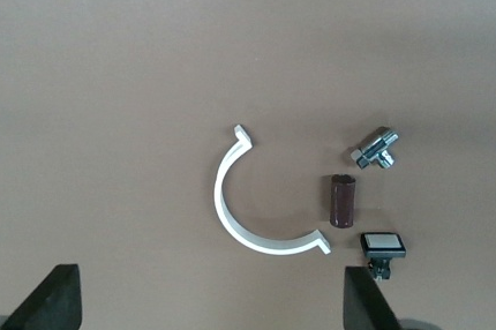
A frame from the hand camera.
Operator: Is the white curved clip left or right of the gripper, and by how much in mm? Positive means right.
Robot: 32
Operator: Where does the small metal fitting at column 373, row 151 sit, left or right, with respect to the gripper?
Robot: right
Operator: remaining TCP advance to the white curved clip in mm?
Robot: 399
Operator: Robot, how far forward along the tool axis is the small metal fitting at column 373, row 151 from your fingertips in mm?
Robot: 369
